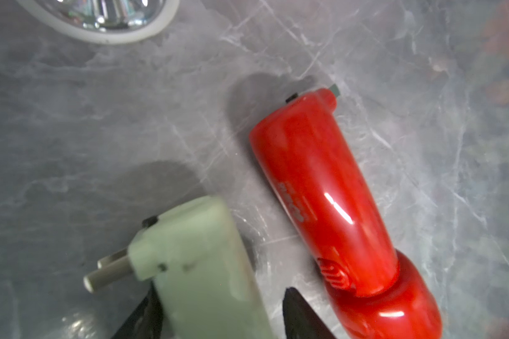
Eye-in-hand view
Tell me whether the red flashlight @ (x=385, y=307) is left or right of the end effector.
[1] right [2] left
Answer: 1
how far away is the red flashlight from the camera in this shot
[1] 4.3 centimeters [2] 8.9 centimeters [3] 1.0 centimeters [4] 2.1 centimeters
Answer: 2
